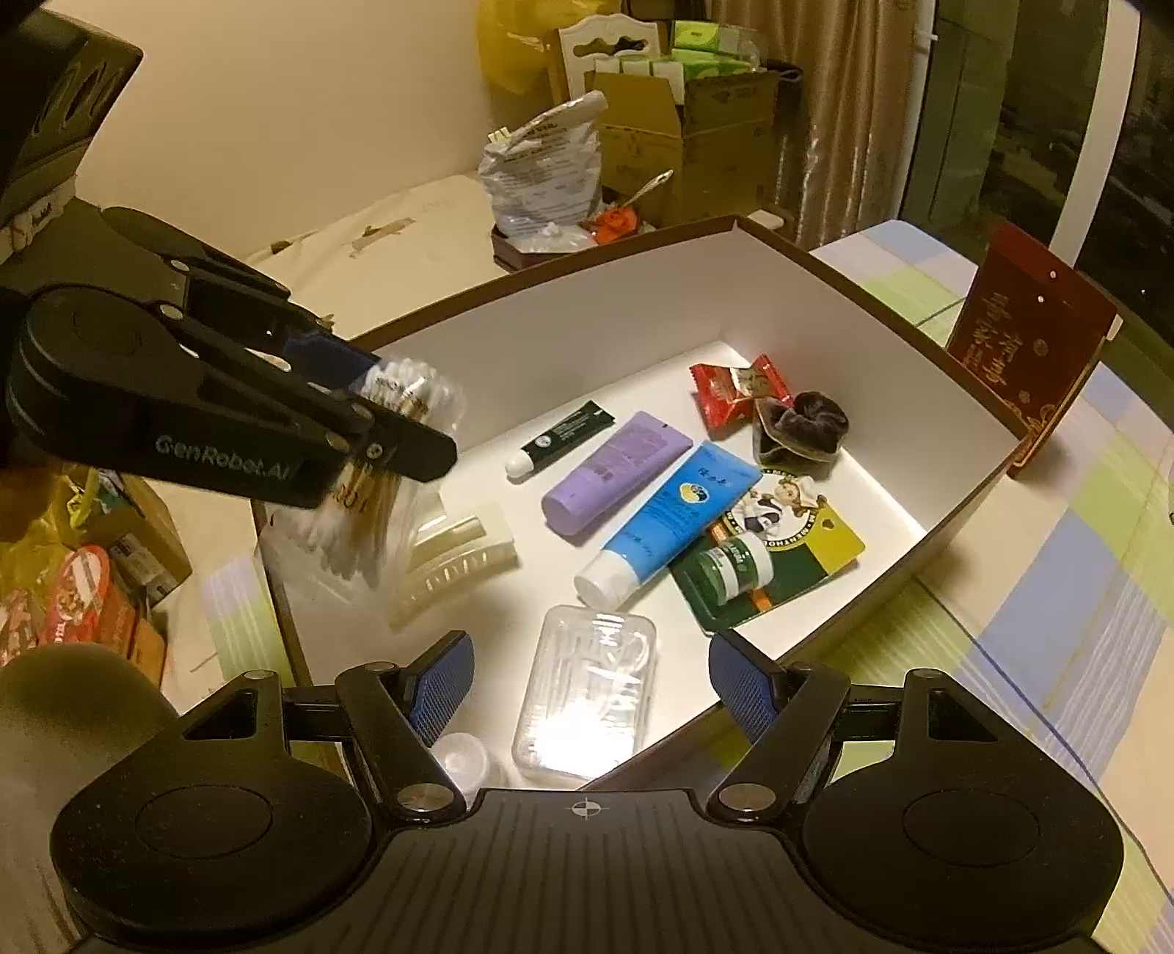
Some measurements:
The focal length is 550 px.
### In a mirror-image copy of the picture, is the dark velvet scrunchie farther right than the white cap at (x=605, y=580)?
No.

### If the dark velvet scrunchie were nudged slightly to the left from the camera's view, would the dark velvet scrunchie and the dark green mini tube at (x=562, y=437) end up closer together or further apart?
Closer together.

